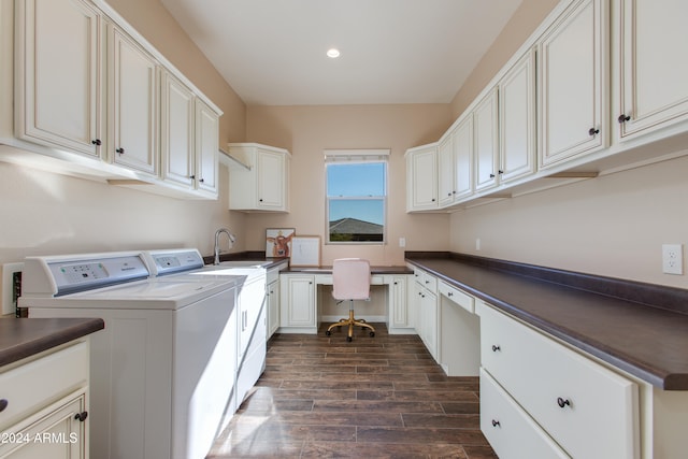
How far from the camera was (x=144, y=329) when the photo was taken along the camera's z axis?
1.20m

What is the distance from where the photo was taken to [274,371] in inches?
96.8

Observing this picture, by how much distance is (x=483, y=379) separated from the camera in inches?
61.6

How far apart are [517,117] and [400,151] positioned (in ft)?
7.23

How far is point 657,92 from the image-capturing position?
92cm

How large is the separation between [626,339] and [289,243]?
3419mm

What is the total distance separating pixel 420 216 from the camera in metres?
3.85

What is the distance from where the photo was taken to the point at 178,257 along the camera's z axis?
2.11 metres

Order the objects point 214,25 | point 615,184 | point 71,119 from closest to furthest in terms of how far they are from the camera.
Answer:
point 71,119, point 615,184, point 214,25

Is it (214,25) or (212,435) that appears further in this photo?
(214,25)

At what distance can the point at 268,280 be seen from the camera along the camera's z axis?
115 inches

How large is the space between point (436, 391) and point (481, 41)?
3.08 metres

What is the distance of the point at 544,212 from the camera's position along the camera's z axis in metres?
1.86

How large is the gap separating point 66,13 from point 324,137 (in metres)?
2.89

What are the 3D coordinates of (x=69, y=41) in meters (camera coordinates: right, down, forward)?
(-1.12, -0.77, 1.15)

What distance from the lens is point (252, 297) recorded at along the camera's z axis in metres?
2.22

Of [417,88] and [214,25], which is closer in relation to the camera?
[214,25]

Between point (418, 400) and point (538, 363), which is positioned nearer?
point (538, 363)

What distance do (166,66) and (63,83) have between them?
2.54 ft

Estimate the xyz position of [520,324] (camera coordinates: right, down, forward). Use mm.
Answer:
(746, 399, 1184)

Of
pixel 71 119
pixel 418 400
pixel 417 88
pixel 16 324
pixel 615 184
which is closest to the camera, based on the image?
pixel 16 324

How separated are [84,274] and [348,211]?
296 cm

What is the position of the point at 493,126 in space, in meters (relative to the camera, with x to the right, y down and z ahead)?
(1.06, -0.73, 1.98)
